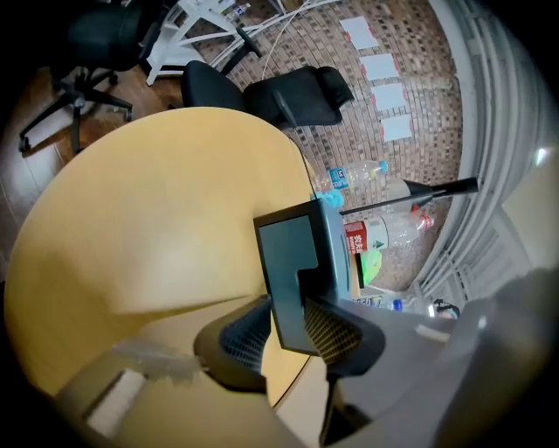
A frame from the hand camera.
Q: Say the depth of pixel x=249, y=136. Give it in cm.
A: Approximately 14.4 centimeters.
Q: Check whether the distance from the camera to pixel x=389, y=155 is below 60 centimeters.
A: No
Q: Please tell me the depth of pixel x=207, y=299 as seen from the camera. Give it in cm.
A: Depth: 6.6 centimeters.
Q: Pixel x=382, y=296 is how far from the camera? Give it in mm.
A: 316 millimeters.
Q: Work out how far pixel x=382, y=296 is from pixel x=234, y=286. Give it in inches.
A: That's roughly 17.4 inches.
